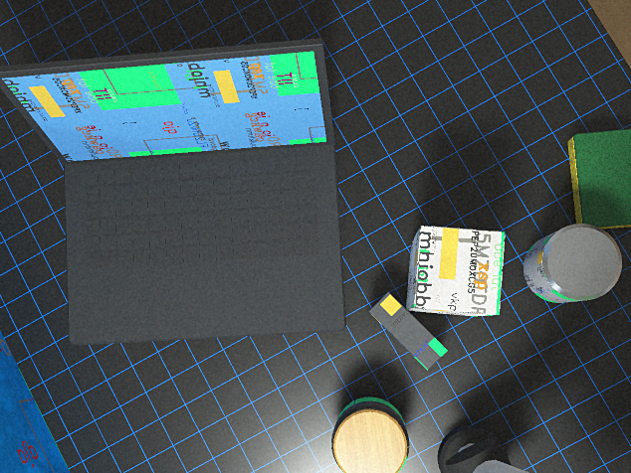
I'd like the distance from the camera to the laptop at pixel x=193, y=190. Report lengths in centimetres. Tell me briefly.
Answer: I'd say 93 centimetres.
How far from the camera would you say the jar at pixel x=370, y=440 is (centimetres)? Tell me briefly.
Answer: I'd estimate 79 centimetres.
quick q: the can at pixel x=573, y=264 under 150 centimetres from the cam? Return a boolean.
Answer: true
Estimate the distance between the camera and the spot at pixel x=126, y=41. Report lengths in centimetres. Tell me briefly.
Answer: 97 centimetres from the camera.
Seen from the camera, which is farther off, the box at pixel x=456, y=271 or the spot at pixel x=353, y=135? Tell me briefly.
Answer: The spot at pixel x=353, y=135 is more distant.
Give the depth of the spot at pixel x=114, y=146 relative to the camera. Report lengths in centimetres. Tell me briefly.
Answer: 91 centimetres from the camera.
